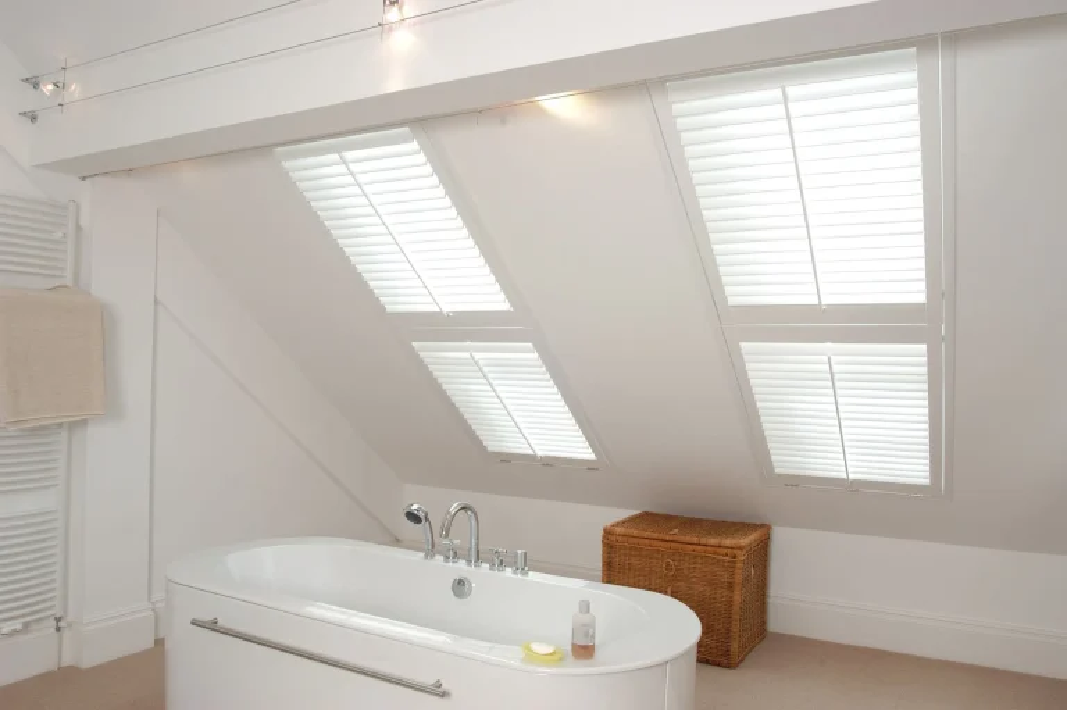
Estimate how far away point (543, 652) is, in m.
2.293
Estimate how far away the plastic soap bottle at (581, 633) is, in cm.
233.0
